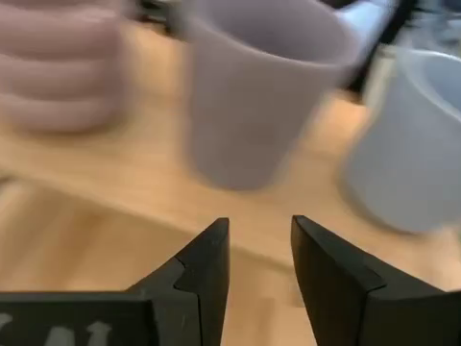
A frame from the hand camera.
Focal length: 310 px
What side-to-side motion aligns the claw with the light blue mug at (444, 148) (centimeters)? Right by 9.4 cm
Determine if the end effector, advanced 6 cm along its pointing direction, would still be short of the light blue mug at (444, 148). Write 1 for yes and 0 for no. 0
